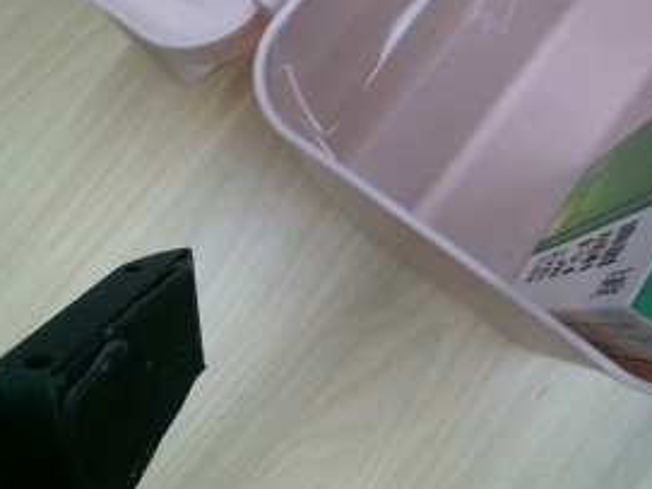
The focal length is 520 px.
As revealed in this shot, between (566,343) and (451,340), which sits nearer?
(566,343)

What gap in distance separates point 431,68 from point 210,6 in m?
0.132

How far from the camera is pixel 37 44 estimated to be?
0.315m

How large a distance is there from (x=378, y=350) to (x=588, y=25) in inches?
8.12

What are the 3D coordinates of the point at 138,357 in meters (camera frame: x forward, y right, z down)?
(0.077, -0.026, 0.016)

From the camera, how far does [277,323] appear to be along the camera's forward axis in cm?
26.9

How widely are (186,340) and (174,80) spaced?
0.240 metres

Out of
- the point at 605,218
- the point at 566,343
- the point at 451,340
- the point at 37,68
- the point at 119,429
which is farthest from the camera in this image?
the point at 37,68

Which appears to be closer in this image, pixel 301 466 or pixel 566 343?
pixel 566 343

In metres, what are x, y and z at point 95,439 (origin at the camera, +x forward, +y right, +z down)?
(0.067, -0.028, 0.024)

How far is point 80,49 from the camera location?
31.0 centimetres

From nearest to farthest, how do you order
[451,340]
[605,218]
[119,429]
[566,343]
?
[119,429], [566,343], [605,218], [451,340]

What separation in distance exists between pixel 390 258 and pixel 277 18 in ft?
0.465

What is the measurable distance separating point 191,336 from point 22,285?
0.242 m

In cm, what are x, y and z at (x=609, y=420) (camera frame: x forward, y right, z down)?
(23.7, 13.7, 8.5)

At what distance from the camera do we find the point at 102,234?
29.1 cm

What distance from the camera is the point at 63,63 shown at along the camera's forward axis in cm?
31.0

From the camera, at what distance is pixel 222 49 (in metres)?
0.166

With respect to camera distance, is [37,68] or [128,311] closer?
[128,311]

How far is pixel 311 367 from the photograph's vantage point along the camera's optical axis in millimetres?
263

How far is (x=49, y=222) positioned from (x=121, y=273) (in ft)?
0.779

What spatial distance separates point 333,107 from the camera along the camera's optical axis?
22.6 cm

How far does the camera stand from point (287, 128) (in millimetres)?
145
